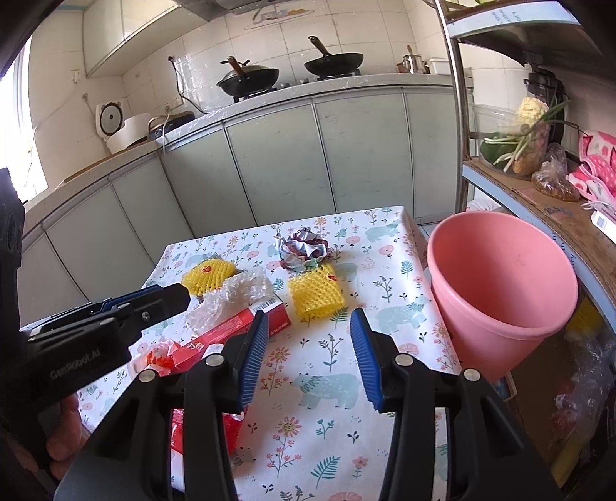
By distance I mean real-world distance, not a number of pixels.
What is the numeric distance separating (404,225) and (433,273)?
0.482 ft

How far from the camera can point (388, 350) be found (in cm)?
8.6

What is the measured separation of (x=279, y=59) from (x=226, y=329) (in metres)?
1.592

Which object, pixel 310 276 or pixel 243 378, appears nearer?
pixel 243 378

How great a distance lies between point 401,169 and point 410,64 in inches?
25.40

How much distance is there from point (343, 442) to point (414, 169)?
3.662ft

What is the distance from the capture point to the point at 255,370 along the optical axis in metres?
0.089

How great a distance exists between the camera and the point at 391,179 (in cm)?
103.2

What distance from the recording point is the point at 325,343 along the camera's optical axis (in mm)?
242

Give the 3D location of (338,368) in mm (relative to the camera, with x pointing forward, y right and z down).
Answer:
(214, 29, 112)

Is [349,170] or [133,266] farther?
[349,170]

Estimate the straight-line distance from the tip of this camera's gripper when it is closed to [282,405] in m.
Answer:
0.125

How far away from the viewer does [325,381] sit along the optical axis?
0.671 ft

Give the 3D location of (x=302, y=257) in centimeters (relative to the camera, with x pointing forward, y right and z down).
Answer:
(32.4, -0.9, 0.4)

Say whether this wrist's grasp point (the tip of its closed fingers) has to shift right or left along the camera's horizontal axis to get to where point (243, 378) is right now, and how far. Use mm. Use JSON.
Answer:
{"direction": "left", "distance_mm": 25}

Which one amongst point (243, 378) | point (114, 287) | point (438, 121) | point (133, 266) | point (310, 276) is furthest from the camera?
point (438, 121)

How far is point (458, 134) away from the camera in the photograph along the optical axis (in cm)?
48.8

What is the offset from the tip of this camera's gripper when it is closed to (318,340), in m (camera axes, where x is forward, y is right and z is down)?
(0.118, 0.009, 0.057)

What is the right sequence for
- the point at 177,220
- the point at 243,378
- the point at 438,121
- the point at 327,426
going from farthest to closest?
1. the point at 177,220
2. the point at 438,121
3. the point at 327,426
4. the point at 243,378

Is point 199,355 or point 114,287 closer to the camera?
point 199,355

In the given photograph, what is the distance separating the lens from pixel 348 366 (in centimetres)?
21.2

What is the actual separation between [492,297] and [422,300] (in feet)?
0.746

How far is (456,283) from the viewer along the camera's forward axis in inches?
13.02

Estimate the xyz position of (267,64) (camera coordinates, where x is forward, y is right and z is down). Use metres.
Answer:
(1.141, -0.263, -1.211)

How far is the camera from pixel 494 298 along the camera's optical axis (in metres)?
0.331

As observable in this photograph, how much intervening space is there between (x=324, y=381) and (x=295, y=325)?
0.083 metres

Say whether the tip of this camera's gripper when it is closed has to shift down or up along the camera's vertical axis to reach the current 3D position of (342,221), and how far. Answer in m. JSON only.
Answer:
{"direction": "up", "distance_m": 0.096}
